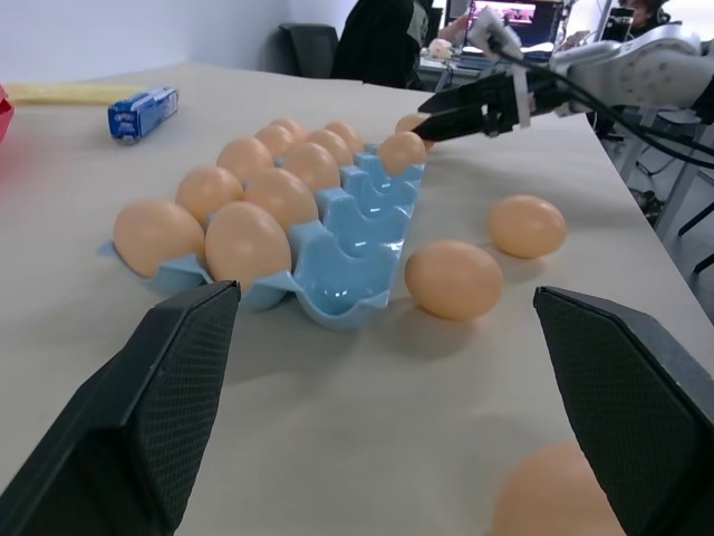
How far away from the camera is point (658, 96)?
1.204 ft

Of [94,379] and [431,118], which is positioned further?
[431,118]

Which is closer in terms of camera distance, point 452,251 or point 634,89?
point 452,251

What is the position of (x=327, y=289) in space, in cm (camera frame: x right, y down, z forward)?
(-1.3, 1.0, 21.4)

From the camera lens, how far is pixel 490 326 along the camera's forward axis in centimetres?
22.1

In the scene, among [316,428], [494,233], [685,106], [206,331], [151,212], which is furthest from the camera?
[685,106]

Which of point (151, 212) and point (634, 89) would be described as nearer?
point (151, 212)

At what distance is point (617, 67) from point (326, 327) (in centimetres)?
35.2

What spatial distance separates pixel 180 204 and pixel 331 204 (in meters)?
0.085

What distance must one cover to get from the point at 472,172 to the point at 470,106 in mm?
63

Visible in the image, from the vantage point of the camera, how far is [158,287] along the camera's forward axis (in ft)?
0.704

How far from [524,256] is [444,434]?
0.524 ft

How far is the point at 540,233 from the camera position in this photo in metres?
0.271

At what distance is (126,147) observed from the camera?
17.05 inches

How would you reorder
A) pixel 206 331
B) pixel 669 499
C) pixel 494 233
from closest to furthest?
1. pixel 669 499
2. pixel 206 331
3. pixel 494 233

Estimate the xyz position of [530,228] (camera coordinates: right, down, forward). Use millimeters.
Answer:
(110, -26, 272)

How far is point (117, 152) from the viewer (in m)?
0.422

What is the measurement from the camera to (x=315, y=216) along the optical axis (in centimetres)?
24.4

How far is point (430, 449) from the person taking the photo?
6.08 inches

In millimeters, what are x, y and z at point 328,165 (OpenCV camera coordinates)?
(-16, -68, 287)

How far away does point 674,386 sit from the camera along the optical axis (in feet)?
0.198

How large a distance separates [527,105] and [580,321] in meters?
0.376

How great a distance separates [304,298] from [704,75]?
383 mm
